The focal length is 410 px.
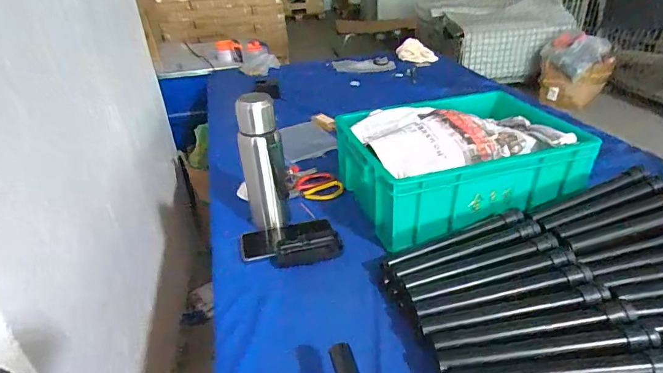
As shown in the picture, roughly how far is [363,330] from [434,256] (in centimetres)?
15.8

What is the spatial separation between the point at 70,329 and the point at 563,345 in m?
0.776

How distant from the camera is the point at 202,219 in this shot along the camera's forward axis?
160.0cm

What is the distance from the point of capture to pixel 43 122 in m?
0.713

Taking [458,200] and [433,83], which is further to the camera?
[433,83]

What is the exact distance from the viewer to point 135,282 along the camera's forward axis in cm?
107.3

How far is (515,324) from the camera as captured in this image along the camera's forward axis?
495mm

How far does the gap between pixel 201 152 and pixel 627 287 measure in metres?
1.171

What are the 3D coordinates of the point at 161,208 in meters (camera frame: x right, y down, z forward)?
(-0.633, 0.082, 1.550)

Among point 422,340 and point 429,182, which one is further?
point 429,182

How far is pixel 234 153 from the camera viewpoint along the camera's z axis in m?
1.254

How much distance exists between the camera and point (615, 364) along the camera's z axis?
0.434 meters

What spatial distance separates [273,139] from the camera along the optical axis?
68.1 centimetres

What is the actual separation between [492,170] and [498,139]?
11.0 centimetres

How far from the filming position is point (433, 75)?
1495 mm

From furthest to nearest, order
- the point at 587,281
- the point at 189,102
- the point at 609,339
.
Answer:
the point at 189,102
the point at 587,281
the point at 609,339

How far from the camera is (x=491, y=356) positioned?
46.3cm

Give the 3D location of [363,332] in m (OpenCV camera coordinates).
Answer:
(0.043, 0.192, 0.539)

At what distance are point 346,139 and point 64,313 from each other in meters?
0.584

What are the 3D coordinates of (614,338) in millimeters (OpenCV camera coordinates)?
(323, 173, 458)

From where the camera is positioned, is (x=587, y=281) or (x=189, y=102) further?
(x=189, y=102)

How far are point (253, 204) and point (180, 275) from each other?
96.4cm

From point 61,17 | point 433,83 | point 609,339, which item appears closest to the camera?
point 609,339
